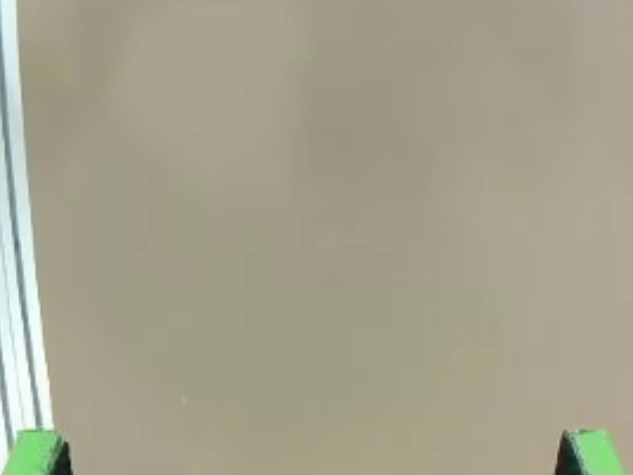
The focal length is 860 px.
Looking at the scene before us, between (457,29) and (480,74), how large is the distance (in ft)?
0.165

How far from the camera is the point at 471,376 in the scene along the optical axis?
65.8cm

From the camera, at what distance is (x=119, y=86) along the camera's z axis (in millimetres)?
722

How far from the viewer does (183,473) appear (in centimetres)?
61.8

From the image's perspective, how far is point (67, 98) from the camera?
0.715m

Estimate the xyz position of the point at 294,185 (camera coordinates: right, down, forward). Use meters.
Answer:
(-0.018, -0.043, 0.702)

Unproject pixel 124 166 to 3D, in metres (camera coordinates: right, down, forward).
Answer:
(-0.160, -0.059, 0.698)

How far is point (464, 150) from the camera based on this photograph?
0.723 meters

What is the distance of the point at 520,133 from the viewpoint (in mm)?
733

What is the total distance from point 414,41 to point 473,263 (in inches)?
8.36

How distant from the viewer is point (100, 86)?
0.721 metres

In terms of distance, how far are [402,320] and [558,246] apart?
15.0 centimetres

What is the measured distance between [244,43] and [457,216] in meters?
0.240

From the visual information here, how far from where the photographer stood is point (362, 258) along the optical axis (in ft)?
2.246

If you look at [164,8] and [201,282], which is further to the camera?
[164,8]

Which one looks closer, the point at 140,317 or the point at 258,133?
the point at 140,317

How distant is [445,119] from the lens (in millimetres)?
732

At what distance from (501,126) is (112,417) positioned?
1.337 ft

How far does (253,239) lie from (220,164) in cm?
7.2

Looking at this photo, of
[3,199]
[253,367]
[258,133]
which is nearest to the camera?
[253,367]

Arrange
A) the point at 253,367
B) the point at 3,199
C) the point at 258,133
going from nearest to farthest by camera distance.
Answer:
the point at 253,367
the point at 258,133
the point at 3,199

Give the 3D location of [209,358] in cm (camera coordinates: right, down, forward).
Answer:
(-8.2, 9.3, 65.0)

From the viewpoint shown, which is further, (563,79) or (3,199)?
(3,199)
